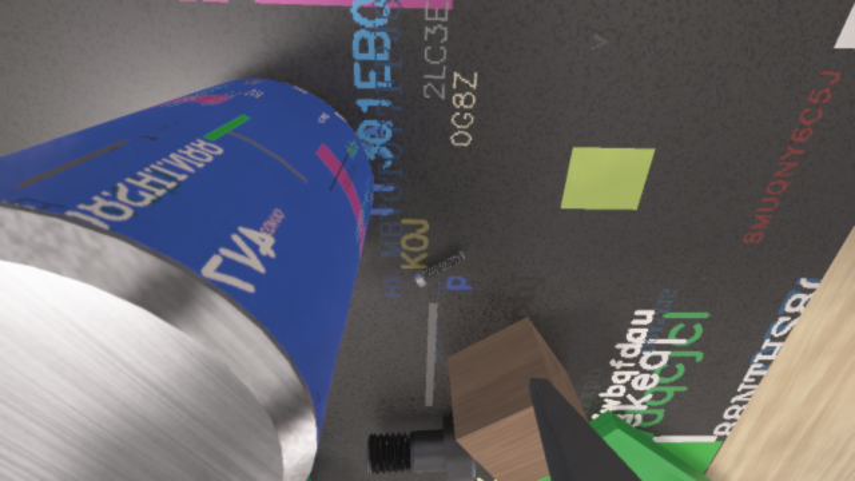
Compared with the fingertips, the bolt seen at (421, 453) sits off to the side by 0.8 centimeters to the right.
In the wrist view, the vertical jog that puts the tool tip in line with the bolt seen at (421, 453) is 8.3 centimeters down.
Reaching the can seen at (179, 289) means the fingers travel 2.0 centimeters to the left, 7.8 centimeters up and 5.7 centimeters back.
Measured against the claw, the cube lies right.
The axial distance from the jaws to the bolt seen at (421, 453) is 3.2 centimeters.
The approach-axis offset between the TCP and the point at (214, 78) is 4.9 centimeters.
